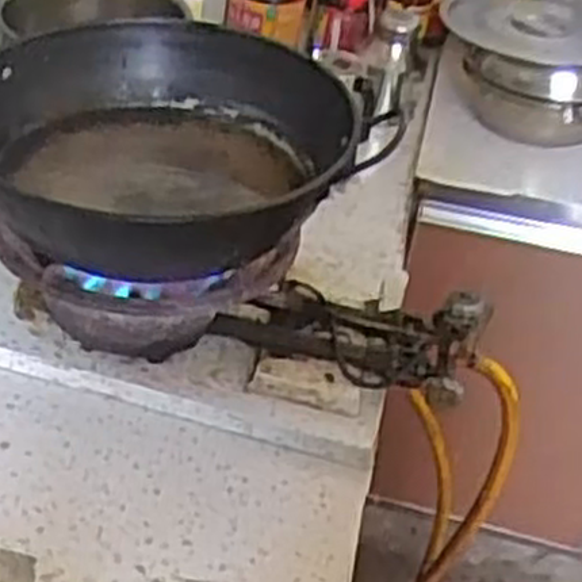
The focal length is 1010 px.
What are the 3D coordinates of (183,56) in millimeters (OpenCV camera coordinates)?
(-110, -238, 1028)

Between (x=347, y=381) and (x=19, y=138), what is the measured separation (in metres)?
0.387

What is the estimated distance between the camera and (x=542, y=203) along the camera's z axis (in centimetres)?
130.3

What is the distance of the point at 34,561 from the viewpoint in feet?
2.633

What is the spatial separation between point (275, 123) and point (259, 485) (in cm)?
35.5

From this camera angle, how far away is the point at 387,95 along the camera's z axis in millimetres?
1354

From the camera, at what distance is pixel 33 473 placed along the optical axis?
2.864 feet

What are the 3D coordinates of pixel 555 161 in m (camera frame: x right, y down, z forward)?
(0.321, -0.159, 1.325)

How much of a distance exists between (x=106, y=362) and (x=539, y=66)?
65.7 cm

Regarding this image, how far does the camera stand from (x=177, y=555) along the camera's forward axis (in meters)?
0.835

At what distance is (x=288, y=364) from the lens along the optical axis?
0.966 metres

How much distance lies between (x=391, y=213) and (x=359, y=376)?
36.4cm

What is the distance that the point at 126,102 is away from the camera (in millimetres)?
1046

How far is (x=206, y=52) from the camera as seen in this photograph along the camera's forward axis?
1025 millimetres

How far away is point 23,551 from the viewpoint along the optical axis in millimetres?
810

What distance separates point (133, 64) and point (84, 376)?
0.326m

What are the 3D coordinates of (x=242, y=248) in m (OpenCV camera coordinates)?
(-0.041, -0.035, 0.840)
